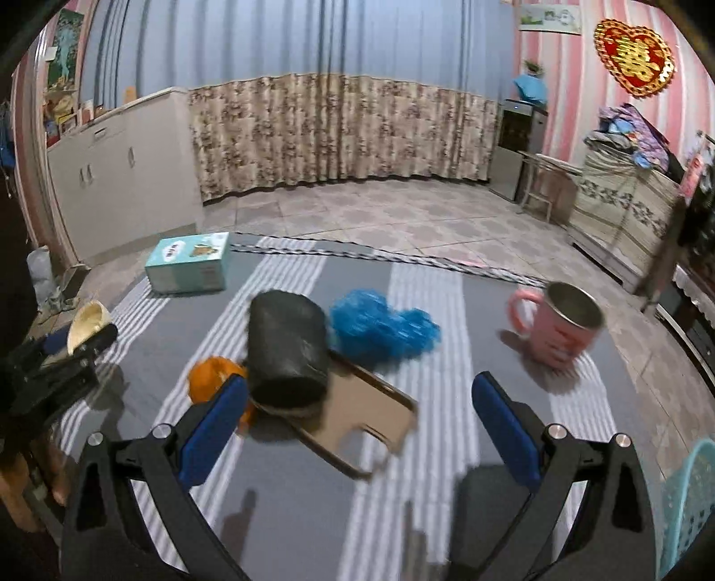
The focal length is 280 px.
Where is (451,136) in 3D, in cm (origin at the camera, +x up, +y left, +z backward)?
(151.6, -89.3, -224.7)

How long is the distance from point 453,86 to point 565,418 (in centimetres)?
274.6

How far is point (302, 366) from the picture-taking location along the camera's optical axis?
164 millimetres

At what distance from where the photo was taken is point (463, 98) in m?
2.00

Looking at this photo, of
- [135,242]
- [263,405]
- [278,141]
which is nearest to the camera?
[263,405]

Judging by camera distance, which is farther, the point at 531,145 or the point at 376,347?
the point at 531,145

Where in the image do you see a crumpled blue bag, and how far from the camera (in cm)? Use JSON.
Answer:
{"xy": [380, 329], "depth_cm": 22.1}

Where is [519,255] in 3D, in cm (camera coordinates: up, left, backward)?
(22.4, -95.8, -143.8)

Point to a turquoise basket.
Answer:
(688, 505)

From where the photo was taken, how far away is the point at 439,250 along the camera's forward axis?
140.8cm

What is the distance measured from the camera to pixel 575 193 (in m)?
1.69

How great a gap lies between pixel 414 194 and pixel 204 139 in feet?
5.67

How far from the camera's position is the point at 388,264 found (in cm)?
36.7

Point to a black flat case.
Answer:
(492, 514)

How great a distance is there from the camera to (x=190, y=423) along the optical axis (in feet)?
0.22

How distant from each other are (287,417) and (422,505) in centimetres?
12.0

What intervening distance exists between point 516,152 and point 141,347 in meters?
2.90

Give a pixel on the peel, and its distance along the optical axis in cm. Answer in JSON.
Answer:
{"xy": [212, 378], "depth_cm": 17.1}

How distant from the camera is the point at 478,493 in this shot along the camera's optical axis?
5.38 inches

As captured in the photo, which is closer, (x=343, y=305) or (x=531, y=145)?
(x=343, y=305)

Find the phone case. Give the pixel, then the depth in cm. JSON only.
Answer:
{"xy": [358, 420], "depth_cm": 19.7}

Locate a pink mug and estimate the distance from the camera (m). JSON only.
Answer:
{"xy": [559, 326], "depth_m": 0.205}

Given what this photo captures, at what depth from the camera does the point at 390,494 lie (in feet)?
0.50
